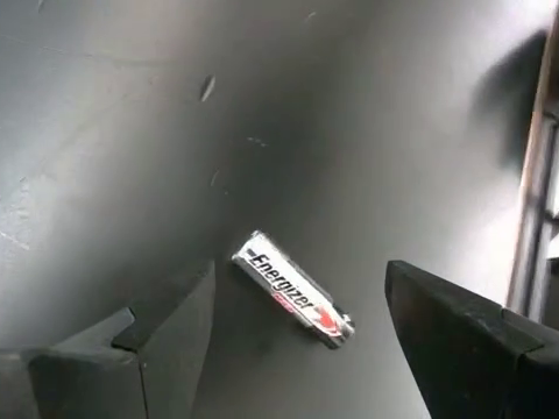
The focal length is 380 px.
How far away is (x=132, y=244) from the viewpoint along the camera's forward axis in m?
0.126

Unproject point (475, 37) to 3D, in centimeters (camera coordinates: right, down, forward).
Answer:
(11.3, -9.9, 22.0)

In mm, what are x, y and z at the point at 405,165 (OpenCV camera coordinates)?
(60, -21, 183)

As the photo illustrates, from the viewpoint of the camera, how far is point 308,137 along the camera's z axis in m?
0.160

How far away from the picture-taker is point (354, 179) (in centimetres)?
16.8

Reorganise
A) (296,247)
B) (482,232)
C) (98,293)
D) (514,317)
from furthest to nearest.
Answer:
(482,232) > (296,247) > (98,293) > (514,317)

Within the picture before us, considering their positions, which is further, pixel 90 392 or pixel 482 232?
pixel 482 232

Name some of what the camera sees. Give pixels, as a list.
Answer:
- silvery-white battery (290, 305)

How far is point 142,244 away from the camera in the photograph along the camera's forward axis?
0.127 m

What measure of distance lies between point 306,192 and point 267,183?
1.8 cm

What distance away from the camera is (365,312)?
0.159 meters

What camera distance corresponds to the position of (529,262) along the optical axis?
201 mm

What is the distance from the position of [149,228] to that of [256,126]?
58mm

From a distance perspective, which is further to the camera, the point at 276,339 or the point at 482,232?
the point at 482,232

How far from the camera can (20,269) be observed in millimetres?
112

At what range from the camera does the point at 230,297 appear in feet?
0.443

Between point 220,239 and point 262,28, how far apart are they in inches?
3.64

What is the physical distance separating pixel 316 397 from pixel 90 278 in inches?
3.66
